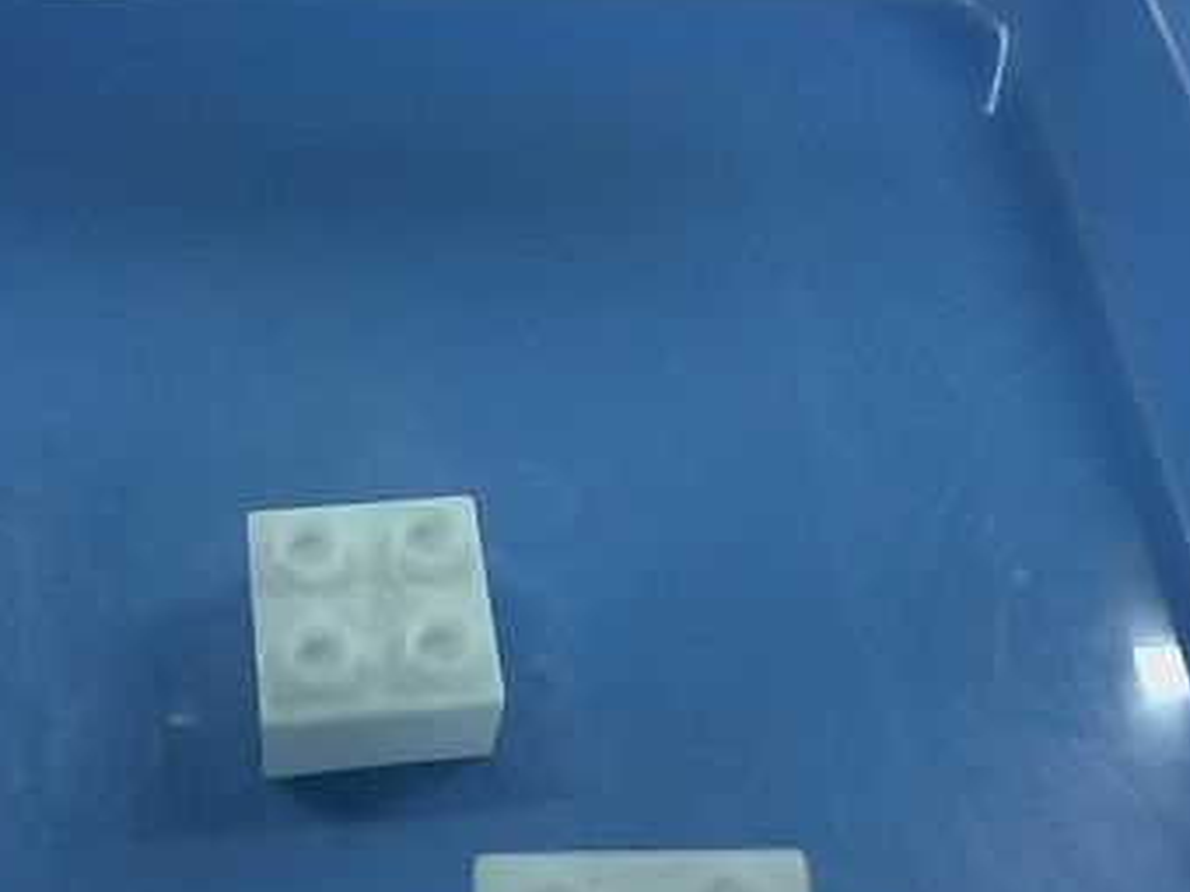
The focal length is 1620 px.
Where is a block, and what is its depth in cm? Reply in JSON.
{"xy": [372, 620], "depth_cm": 22.0}
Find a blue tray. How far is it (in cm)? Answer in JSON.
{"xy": [764, 194], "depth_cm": 29.7}
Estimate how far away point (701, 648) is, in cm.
24.5
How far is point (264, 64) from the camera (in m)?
0.300
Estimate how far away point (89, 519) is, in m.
0.246
